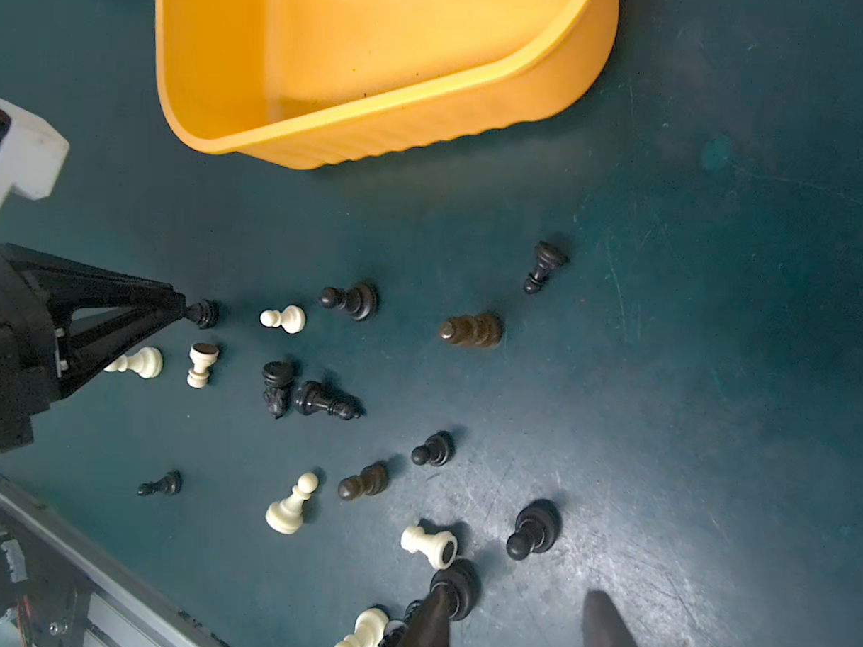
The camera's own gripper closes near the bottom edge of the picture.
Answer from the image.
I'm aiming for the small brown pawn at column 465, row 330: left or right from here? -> Left.
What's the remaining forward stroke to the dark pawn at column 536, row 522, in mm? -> 110 mm from the fingertips.
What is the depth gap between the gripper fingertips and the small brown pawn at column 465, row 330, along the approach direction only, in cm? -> It's 14.4 cm.
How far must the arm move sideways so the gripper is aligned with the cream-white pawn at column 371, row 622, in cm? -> 7.5 cm left to line up with the cream-white pawn at column 371, row 622.
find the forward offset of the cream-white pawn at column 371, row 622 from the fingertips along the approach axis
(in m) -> 0.115 m forward.
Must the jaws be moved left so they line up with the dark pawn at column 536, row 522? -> no
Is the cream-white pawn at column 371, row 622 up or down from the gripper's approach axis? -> To aim directly at the cream-white pawn at column 371, row 622, the end effector must shift, in its own frame, down.
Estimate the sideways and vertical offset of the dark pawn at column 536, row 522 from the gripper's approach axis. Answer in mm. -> To center the dark pawn at column 536, row 522 on the tool axis, the gripper moves 16 mm right and 84 mm down.
